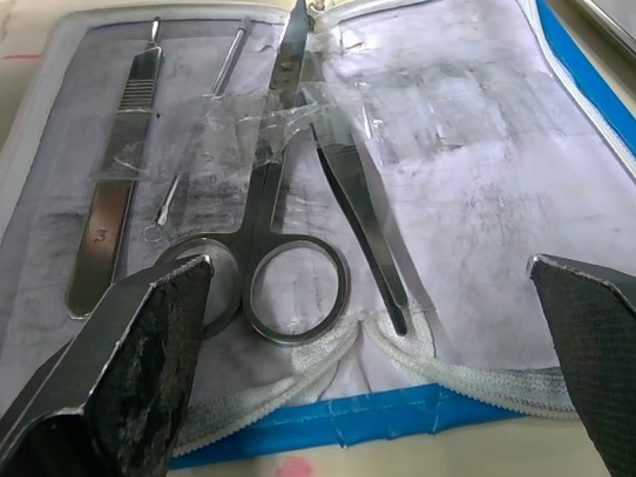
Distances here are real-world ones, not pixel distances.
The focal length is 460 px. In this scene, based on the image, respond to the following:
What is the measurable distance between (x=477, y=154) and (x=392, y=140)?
2.2 cm

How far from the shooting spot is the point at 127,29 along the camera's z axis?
0.16 metres

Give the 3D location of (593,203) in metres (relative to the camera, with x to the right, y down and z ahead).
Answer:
(0.068, -0.009, 0.110)

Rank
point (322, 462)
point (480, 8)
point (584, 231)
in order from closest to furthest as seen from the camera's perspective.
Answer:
point (322, 462), point (584, 231), point (480, 8)

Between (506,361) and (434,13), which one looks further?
(434,13)

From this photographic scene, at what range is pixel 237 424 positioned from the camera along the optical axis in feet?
0.27

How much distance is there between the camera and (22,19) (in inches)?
7.12

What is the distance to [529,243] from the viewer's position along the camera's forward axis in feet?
0.34

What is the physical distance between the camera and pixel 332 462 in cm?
8.0

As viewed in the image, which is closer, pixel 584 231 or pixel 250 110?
pixel 584 231

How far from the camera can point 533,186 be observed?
0.11m

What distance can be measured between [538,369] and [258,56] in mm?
117

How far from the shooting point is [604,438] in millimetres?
73

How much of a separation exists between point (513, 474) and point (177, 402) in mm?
59

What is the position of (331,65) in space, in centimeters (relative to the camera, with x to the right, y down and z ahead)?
(0.4, -5.3, 13.9)

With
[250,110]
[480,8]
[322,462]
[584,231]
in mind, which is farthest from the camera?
[480,8]

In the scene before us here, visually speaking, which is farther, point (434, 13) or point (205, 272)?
point (434, 13)

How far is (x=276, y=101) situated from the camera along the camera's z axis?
0.13 m

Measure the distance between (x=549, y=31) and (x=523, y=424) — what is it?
137 mm

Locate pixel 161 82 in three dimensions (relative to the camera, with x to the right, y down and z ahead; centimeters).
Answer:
(-4.7, -4.7, 13.7)

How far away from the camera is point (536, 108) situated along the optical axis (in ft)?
0.42

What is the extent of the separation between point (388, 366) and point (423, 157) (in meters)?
0.05

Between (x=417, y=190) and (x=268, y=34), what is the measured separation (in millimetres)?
80
